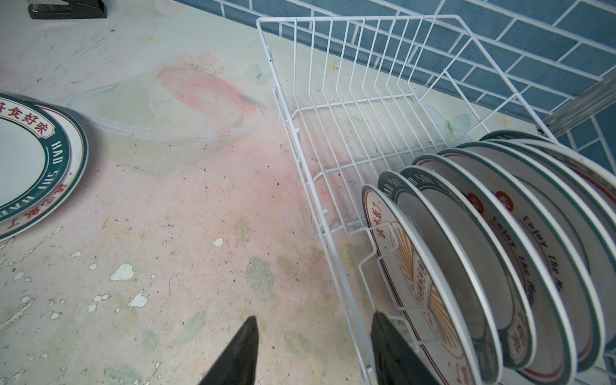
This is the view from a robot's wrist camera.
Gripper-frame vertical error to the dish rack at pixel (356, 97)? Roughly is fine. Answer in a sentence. The gripper's vertical error to the dish rack at pixel (356, 97), expressed in its own frame, is 7 centimetres up.
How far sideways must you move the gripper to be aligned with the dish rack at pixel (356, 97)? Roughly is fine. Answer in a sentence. The TCP must translate sideways to align with the dish rack at pixel (356, 97), by 9 centimetres right.
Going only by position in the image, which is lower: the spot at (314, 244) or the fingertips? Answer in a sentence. The fingertips are lower in the image.
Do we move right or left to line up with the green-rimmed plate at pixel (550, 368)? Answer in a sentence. The side of the gripper that the green-rimmed plate at pixel (550, 368) is on is the right.
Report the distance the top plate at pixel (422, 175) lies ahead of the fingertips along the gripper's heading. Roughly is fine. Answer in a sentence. Along the tool axis, the top plate at pixel (422, 175) sits beyond the tool tip by 12 centimetres.
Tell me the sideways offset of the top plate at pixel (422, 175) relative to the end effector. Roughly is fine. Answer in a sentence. The lateral shift required before the jaws line up with the top plate at pixel (422, 175) is 10 centimetres right.
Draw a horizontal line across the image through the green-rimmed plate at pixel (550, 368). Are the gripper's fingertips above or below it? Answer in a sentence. In the image, the gripper's fingertips are above the green-rimmed plate at pixel (550, 368).
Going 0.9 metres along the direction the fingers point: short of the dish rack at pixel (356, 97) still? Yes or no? No
